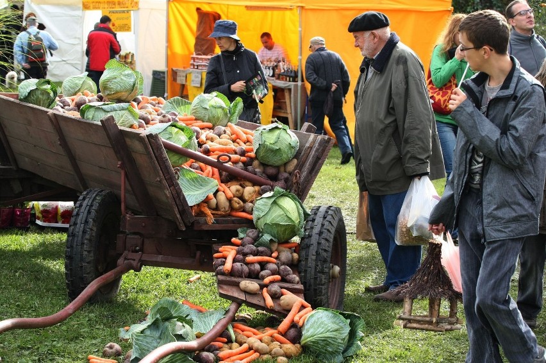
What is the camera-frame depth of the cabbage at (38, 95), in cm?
583.2
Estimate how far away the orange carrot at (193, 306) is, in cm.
468.8
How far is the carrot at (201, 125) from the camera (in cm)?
563.3
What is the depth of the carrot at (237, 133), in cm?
557.0
